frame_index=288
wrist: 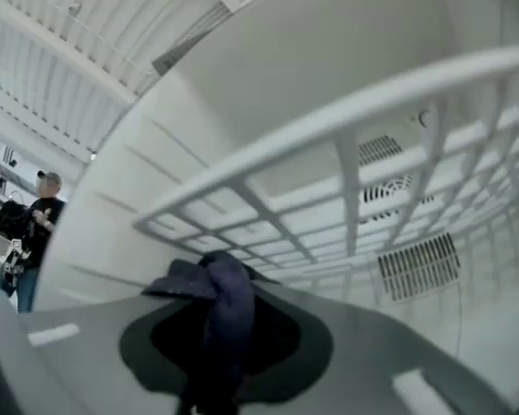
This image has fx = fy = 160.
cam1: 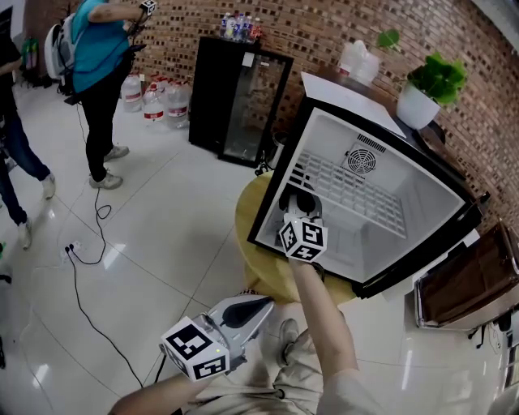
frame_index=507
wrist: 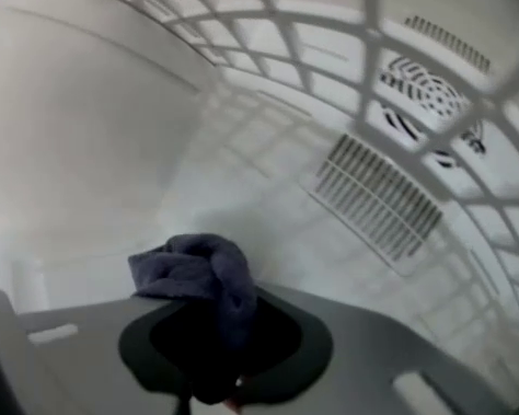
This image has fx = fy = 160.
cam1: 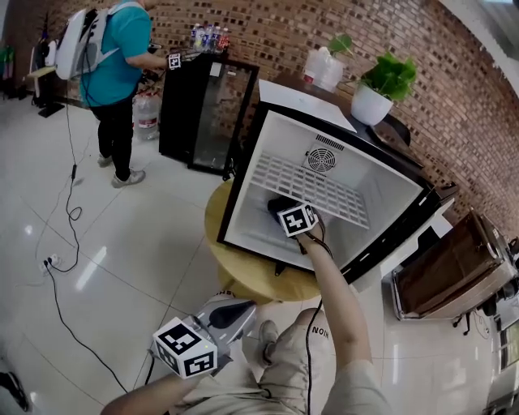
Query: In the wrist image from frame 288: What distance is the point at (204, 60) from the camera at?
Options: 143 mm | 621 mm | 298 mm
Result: 143 mm
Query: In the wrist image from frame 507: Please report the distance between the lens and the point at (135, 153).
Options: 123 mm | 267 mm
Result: 123 mm
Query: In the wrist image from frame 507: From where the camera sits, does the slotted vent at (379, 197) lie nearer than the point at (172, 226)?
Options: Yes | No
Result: Yes
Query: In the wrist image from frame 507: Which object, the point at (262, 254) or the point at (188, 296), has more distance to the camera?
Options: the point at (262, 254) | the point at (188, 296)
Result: the point at (262, 254)
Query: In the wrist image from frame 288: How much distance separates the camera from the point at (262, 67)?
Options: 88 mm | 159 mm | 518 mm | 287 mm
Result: 159 mm
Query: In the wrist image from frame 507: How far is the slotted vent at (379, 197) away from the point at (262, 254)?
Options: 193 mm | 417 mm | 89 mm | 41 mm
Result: 89 mm
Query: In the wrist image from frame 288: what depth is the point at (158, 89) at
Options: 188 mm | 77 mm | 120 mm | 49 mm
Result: 120 mm
